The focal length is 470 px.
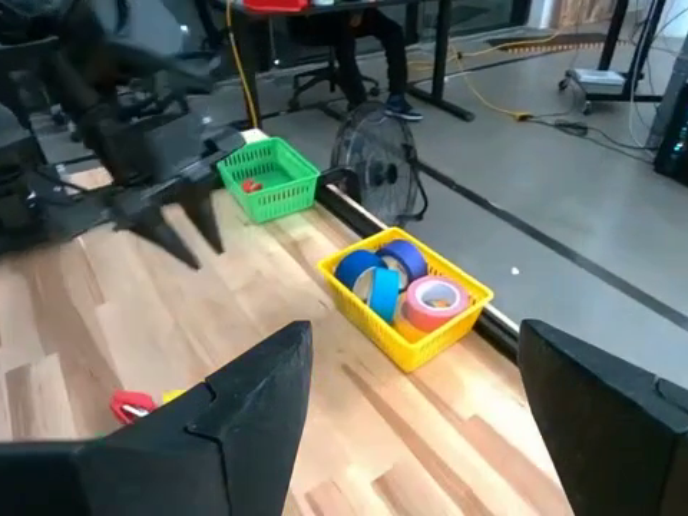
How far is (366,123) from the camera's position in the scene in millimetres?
1762

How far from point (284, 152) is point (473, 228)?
1.570 m

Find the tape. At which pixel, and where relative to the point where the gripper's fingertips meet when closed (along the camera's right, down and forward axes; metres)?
(392, 284), offset (0.029, 0.007, 0.347)

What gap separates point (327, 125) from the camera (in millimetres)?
3059

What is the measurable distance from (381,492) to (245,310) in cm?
24.8

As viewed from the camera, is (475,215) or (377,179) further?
(475,215)

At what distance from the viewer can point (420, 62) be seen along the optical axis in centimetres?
405.2

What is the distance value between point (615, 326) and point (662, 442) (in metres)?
1.848

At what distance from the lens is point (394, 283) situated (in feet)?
1.497

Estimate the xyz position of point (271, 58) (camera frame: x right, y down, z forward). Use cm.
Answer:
(-53.5, -149.7, 351.4)

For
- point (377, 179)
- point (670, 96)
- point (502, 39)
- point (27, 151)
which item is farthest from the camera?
point (502, 39)

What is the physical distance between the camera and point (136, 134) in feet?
1.243

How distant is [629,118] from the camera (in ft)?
10.079

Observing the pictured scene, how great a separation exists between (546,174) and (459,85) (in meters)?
1.496

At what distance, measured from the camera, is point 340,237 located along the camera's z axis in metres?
0.624

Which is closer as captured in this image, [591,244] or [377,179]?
[377,179]

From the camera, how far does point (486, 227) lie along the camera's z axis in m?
2.144

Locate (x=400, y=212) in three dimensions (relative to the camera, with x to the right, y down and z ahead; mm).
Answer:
(252, -198, 2030)
